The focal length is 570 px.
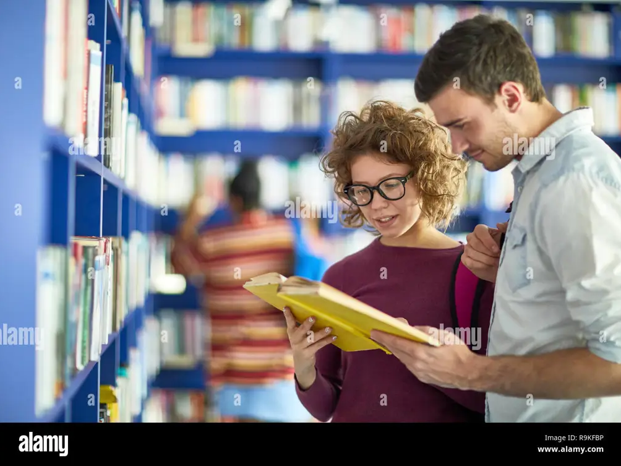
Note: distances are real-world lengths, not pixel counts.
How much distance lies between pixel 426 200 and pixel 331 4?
2523 millimetres

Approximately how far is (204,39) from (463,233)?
202 centimetres

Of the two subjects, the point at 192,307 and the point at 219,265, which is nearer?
the point at 219,265

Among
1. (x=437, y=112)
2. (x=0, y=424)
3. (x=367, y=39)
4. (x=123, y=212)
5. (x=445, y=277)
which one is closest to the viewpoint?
(x=0, y=424)

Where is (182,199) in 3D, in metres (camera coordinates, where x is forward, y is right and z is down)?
(3.55, -0.79, -0.21)

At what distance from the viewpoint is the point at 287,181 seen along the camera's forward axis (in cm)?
355

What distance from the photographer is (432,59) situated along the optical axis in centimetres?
108

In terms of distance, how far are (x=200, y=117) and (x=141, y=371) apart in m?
1.56

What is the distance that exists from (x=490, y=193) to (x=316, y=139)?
1.13m

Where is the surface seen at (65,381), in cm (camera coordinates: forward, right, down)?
(110, -47, 28)

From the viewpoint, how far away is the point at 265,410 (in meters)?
2.18

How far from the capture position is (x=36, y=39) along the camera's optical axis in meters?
0.92

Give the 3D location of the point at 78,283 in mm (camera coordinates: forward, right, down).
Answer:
(1217, -492, 108)

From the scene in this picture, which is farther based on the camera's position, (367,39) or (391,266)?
(367,39)

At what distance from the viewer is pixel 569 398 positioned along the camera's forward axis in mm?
946

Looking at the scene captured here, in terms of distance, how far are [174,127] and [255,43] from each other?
28.3 inches

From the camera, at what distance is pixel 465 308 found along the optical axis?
1.24 metres

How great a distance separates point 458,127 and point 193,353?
9.16 ft

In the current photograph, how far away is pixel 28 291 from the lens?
92 cm

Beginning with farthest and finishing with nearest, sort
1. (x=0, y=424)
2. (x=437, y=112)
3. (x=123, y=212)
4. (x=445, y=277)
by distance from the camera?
1. (x=123, y=212)
2. (x=445, y=277)
3. (x=437, y=112)
4. (x=0, y=424)

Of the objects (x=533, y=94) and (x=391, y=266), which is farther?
(x=391, y=266)

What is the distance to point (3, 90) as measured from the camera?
2.94 ft

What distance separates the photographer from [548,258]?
974 mm
